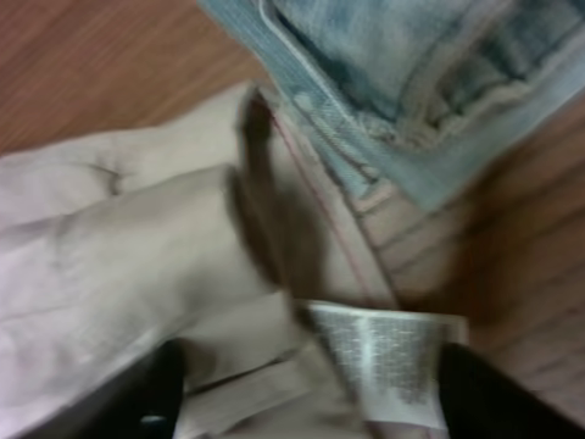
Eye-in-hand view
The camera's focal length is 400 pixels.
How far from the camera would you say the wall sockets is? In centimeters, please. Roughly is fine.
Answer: No wall sockets in this image
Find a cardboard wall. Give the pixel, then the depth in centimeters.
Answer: Not in this picture
